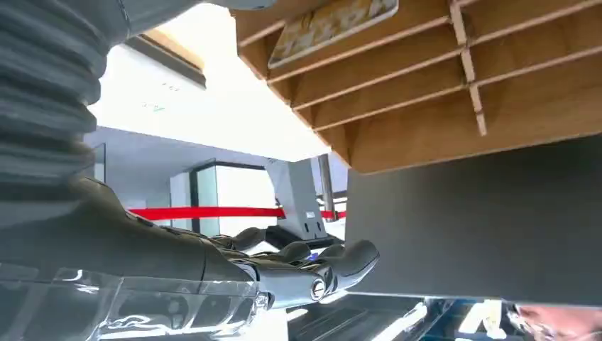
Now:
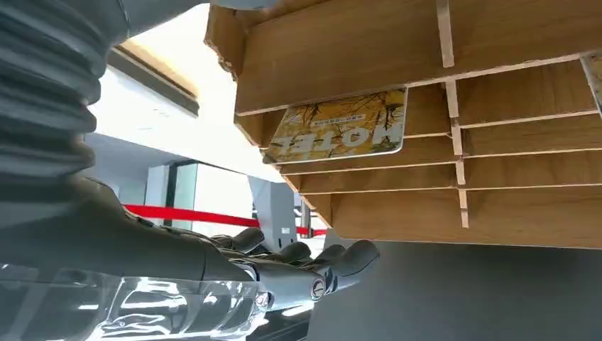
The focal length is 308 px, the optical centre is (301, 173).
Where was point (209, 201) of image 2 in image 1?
[231, 197]
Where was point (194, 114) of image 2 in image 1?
[202, 85]
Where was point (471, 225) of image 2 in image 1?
[490, 131]
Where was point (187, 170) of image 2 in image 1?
[207, 173]
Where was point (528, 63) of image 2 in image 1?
out of view
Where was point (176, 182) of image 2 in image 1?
[197, 185]
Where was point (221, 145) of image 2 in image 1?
[233, 123]
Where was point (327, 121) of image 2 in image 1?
[325, 17]
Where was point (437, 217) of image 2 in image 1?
[454, 132]
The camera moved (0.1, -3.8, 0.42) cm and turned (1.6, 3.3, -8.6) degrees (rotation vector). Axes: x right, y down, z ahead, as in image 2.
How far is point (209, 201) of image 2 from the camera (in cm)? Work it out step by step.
In image 1: (231, 197)
Lens distortion: small
Corrected for the turn = (231, 197) rotated by (-1.6, -3.3, 8.6) degrees = (208, 194)
Disparity in y = 194 - 201 = -7 px, too small to triangulate
Depth ~ 337.4 cm
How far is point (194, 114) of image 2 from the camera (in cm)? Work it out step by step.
In image 1: (202, 85)
Lens distortion: small
Corrected for the turn = (202, 85) rotated by (-1.6, -3.3, 8.6) degrees = (197, 77)
Disparity in y = 77 - 114 = -37 px
Pixels from centre = 77 - 173 = -96 px
Depth = (focal length * move down - pixels from centre * move ahead) / disparity = (308 * (-3.8) - (-96) * 0.42) / (-37) = (-1170.4 - (-40.32)) / (-37) = -1130.08 / (-37) = 30.5 cm
